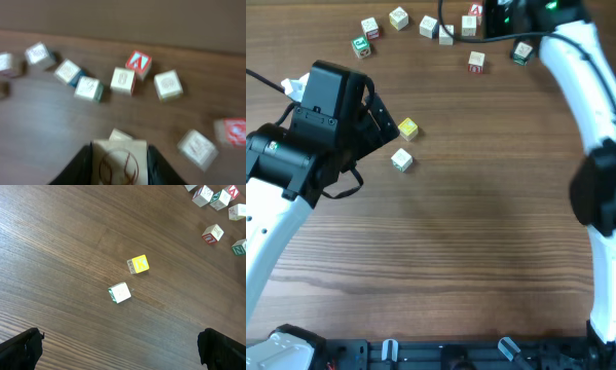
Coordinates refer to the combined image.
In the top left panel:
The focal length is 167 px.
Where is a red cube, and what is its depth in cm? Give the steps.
Position in the image: (235, 130)
Opposite edges: (235, 118), (237, 147)
Size in pixels = sqrt((237 - 235)^2 + (147 - 118)^2) = 29 px
Real size: about 3.6 cm
Distance = focal length * real size / size in pixels = 167 * 3.6 / 29 = 20.7 cm
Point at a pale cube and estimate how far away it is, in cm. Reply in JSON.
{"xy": [119, 159], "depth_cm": 8.5}
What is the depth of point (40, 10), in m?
0.255
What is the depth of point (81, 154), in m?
0.079
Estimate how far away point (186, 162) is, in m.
0.229
